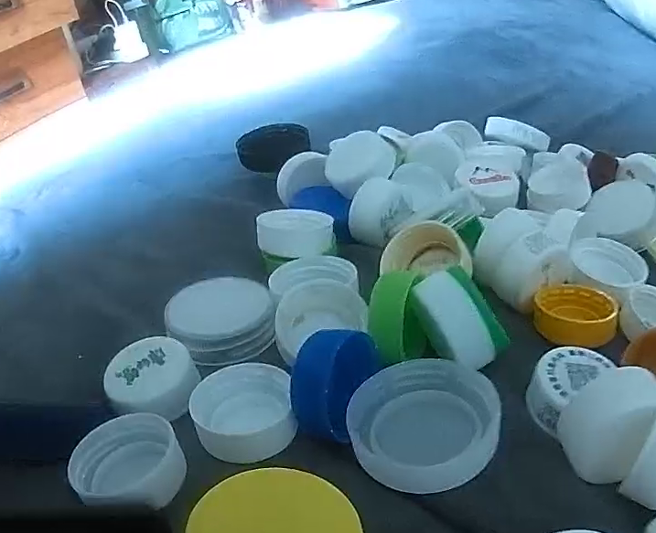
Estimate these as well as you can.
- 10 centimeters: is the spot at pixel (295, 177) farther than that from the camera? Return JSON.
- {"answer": true}
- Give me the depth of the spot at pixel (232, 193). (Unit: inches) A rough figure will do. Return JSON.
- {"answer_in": 12}
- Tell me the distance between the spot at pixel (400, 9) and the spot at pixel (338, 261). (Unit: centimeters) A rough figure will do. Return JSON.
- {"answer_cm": 79}
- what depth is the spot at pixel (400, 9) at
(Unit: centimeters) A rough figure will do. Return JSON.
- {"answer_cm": 86}
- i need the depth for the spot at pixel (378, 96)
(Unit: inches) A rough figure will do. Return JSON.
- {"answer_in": 18}
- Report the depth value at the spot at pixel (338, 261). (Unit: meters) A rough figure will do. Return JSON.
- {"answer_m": 0.21}
